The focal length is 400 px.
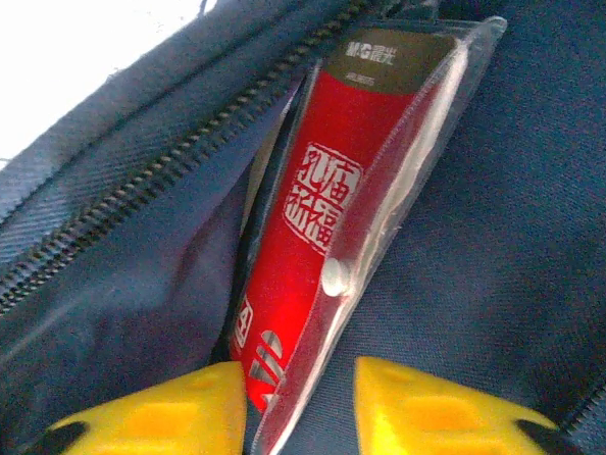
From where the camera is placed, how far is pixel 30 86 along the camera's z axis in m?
0.583

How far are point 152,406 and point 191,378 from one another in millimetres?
11

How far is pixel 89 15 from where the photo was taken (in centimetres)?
49.3

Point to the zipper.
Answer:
(132, 188)

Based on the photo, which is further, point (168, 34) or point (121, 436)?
point (168, 34)

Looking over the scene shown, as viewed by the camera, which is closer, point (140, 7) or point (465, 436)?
point (465, 436)

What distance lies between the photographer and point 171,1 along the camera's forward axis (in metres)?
0.496

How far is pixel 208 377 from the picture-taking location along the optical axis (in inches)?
3.19

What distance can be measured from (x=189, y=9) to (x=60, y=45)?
0.599 ft

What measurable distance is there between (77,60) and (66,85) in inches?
2.33

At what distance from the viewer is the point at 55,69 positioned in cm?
56.3

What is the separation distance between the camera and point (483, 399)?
0.231ft

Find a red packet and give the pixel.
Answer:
(315, 209)

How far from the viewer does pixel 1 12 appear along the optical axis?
0.467m

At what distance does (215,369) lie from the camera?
84mm

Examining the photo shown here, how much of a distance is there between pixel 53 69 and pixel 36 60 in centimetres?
2.4

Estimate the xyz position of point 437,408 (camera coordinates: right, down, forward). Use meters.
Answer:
(0.024, 0.033, 0.072)

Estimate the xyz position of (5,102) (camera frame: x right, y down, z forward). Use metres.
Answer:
(-0.461, -0.194, 0.605)
